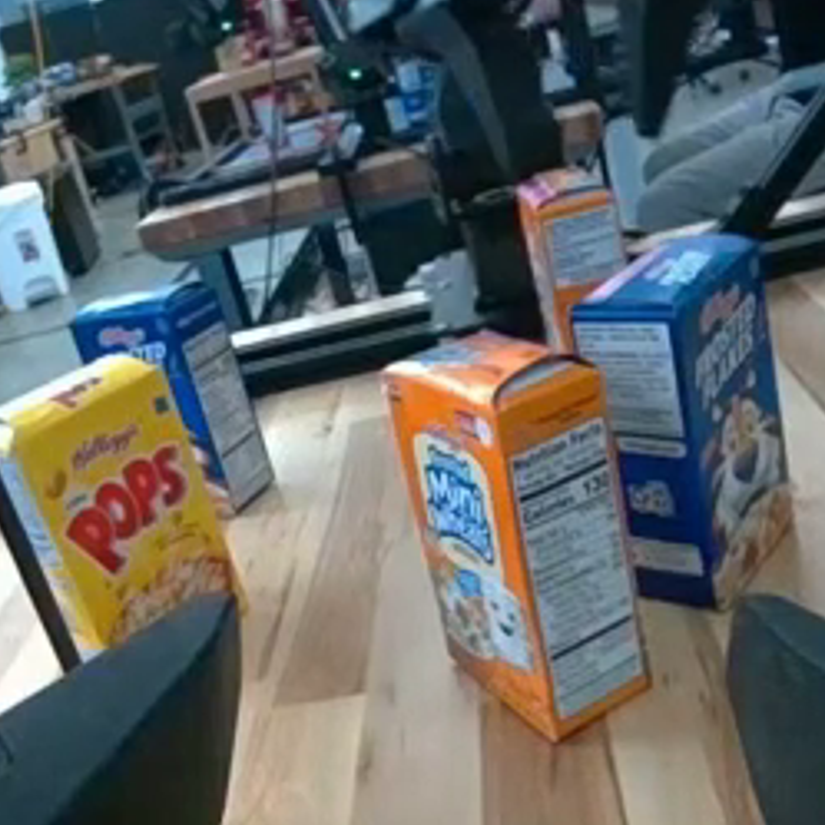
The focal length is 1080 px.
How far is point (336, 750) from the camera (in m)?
0.388
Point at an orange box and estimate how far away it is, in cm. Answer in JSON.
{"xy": [501, 402], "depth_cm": 31.5}
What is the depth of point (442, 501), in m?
0.367
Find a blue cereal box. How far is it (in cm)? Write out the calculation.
Pixel: (164, 323)
Edges: (120, 295), (267, 453)
Size in the image = √((267 − 120)² + (453 − 295)²) = 216 px
Physical size ≈ 11.9 cm
Distance from the camera = focal length × physical size / size in the image = 1080 × 11.9 / 216 = 59.5 cm
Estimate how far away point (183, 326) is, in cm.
56.1
